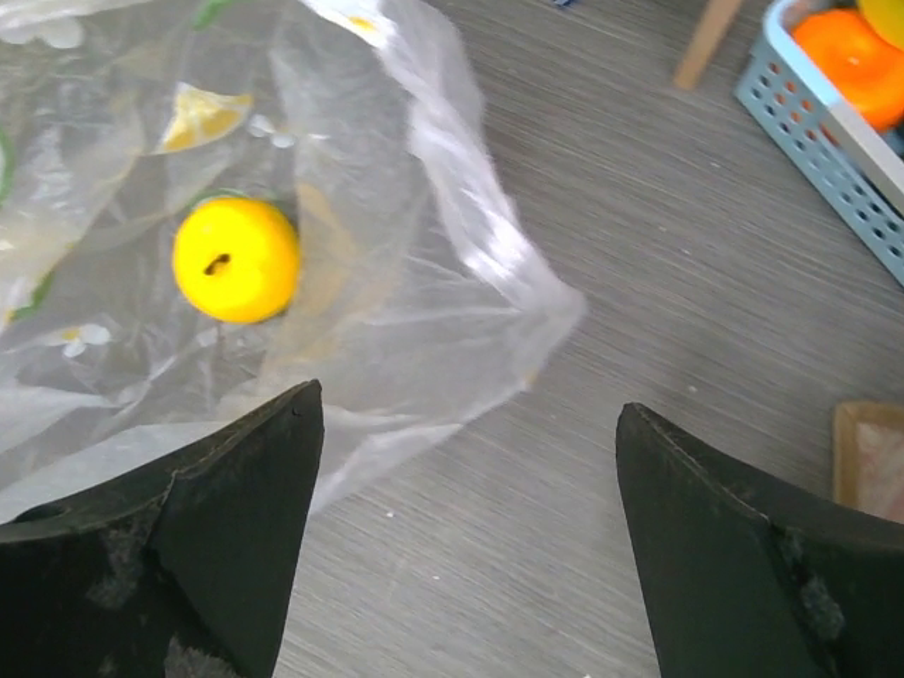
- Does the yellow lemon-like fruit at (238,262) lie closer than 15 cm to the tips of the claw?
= Nope
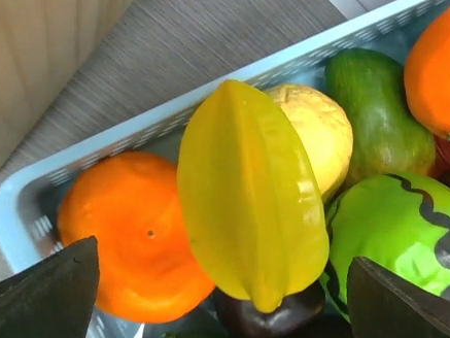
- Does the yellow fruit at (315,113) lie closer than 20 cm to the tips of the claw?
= Yep
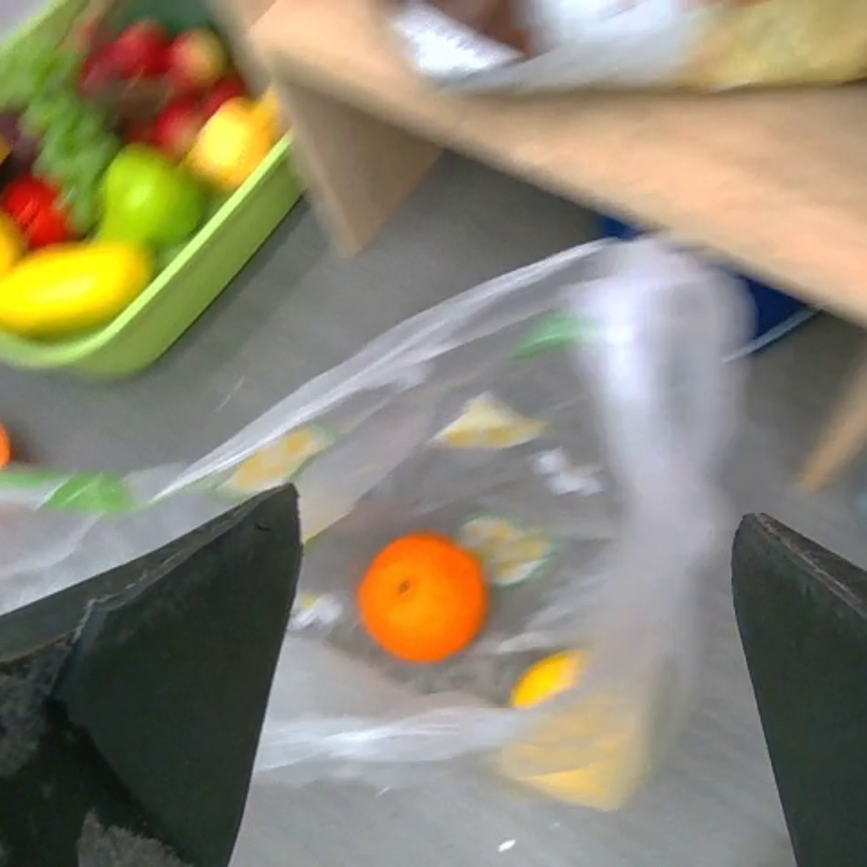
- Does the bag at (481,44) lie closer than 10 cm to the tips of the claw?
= Nope
